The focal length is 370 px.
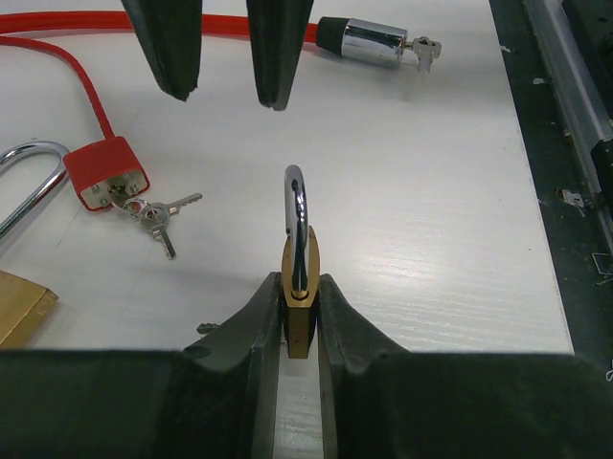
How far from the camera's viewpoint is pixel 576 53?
26.3cm

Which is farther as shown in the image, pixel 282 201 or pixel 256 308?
pixel 282 201

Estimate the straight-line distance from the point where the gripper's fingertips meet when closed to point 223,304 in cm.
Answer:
3.9

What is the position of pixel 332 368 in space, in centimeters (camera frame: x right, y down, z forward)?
(0.4, 2.2, 6.0)

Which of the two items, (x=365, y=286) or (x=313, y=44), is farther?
(x=313, y=44)

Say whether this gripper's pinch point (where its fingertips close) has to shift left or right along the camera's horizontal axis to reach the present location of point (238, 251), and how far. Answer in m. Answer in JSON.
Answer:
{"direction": "left", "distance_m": 0.030}

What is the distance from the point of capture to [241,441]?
6.2 cm

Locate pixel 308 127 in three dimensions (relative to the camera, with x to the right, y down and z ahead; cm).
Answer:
(0.0, -6.5, 22.6)

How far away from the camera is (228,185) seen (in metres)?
0.202

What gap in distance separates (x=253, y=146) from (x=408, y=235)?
0.103 m

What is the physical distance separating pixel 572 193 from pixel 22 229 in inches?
11.97

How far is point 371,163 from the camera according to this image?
210mm

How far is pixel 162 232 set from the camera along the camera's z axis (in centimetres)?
18.3

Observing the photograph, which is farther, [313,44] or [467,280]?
[313,44]

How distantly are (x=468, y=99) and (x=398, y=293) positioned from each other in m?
0.149

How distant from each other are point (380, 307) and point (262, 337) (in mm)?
89

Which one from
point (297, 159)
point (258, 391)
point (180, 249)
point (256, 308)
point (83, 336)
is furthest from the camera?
point (297, 159)

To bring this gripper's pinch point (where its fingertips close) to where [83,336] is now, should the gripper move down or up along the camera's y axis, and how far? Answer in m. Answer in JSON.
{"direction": "down", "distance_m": 0.025}

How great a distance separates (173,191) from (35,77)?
0.160 m

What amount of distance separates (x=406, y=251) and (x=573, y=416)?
149 millimetres

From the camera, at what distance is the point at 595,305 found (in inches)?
7.04

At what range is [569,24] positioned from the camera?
28.4cm

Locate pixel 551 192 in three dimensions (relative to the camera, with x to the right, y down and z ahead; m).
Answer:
(0.143, -0.025, 0.218)

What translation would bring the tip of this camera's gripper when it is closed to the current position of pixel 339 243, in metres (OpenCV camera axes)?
(0.019, -0.015, 0.032)

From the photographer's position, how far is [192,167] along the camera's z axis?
210 mm

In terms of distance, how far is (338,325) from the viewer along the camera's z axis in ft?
0.301

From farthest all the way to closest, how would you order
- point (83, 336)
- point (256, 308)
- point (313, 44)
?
1. point (313, 44)
2. point (83, 336)
3. point (256, 308)
